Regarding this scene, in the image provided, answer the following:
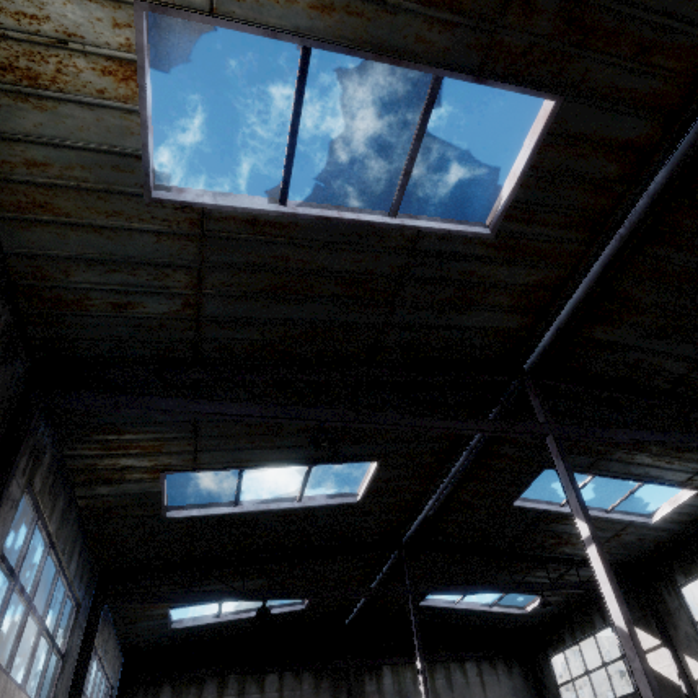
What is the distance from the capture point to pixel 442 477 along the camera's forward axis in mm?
12752

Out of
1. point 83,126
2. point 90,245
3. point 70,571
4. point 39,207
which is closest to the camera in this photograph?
point 83,126

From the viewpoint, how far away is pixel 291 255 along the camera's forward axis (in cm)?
692

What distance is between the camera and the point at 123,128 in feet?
17.7

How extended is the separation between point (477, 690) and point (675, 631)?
29.4 feet

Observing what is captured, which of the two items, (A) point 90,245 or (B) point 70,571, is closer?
(A) point 90,245

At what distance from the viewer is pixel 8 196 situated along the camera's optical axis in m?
5.76

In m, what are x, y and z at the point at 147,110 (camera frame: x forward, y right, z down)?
(5.26, -1.96, -2.36)

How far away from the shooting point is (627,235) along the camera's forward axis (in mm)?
7356

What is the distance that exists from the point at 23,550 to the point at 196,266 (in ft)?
17.1

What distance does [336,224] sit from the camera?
6.66m

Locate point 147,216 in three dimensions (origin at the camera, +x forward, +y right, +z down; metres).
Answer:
(6.17, -2.29, -1.54)

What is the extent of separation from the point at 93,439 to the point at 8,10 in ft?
21.5

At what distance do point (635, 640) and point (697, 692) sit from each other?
1131 centimetres

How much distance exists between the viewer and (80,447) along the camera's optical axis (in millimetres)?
9313

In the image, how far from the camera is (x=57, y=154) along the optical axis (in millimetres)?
5496

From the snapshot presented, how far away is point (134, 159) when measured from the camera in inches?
222

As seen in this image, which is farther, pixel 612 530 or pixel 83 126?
pixel 612 530

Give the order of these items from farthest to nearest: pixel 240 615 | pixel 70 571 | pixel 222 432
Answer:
pixel 240 615 > pixel 70 571 > pixel 222 432

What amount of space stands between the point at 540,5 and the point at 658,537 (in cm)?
1532

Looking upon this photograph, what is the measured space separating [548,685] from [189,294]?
72.3 ft

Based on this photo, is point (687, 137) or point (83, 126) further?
point (687, 137)

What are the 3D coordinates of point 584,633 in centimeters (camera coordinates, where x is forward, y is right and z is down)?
(1881, 874, 1047)
